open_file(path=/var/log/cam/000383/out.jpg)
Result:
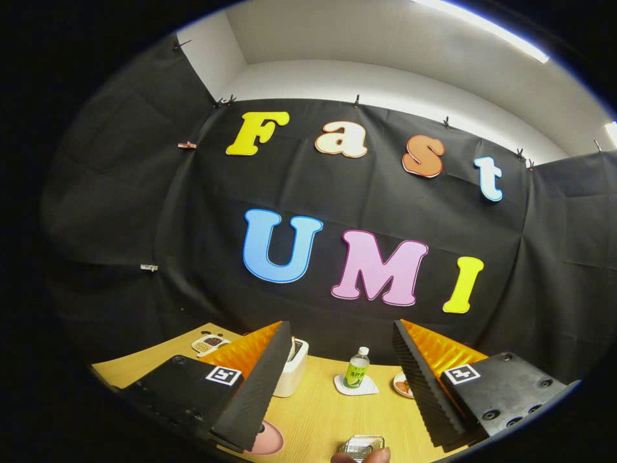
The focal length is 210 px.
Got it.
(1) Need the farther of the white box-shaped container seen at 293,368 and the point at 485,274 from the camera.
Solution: the point at 485,274
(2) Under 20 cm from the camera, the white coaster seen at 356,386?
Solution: no
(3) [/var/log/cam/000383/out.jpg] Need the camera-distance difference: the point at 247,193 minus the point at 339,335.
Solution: 12 cm
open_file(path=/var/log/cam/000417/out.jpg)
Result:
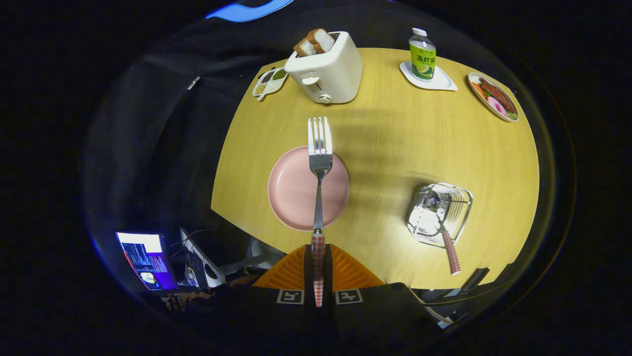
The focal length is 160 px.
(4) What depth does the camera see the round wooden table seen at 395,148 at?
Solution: 30 cm
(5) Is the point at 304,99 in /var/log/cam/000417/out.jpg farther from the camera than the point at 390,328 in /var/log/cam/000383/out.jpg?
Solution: no
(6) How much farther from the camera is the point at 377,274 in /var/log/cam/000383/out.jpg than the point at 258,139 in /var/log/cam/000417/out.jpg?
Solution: 29 cm
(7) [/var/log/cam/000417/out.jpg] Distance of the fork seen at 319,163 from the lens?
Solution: 15 cm
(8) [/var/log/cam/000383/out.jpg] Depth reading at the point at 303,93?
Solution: 97 cm
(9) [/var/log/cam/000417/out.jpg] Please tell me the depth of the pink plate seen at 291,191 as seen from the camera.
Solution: 39 cm
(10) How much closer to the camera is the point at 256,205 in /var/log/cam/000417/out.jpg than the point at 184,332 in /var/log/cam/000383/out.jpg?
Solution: 43 cm
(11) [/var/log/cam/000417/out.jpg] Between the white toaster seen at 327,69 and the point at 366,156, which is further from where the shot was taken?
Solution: the point at 366,156
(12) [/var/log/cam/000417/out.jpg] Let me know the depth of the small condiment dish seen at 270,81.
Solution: 48 cm
